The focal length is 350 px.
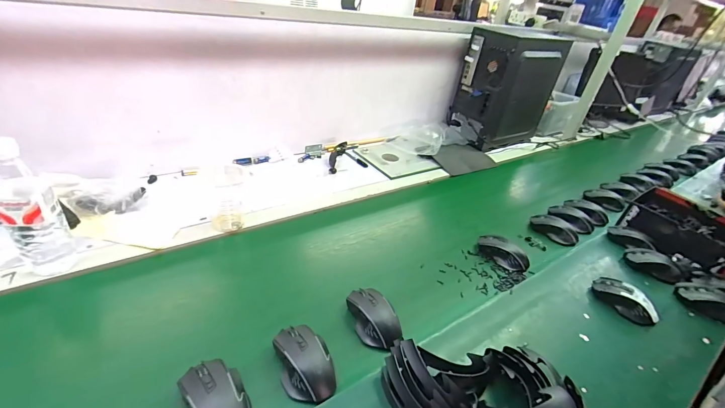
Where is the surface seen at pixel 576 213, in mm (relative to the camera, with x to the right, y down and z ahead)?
(568, 26, 926)

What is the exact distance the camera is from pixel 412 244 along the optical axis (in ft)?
2.588

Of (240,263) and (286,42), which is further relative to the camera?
(286,42)

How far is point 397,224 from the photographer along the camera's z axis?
846 millimetres

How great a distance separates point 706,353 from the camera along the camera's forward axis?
0.630 m

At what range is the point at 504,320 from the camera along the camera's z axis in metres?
0.632

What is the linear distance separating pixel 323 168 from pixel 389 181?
0.199 m

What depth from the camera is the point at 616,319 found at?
674 mm

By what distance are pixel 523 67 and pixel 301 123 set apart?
2.432ft

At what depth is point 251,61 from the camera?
85.1cm

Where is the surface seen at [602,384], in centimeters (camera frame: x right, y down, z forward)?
(38.0, 28.6, 55.3)

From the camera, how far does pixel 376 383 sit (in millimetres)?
498

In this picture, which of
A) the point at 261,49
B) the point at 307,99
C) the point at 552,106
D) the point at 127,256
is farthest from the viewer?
the point at 552,106

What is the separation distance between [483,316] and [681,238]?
580 mm

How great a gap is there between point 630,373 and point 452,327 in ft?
1.009

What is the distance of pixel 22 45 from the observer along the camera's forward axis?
63.3 centimetres

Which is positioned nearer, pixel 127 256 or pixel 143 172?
pixel 127 256

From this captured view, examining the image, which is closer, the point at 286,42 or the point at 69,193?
the point at 69,193

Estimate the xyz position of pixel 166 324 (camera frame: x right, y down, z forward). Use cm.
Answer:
(-40.8, 25.1, 72.6)

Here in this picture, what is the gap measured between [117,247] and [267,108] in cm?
49.4

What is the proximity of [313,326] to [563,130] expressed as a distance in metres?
1.413

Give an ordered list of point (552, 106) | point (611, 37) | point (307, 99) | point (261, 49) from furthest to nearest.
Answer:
point (552, 106), point (611, 37), point (307, 99), point (261, 49)

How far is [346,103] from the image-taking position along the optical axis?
1.119m
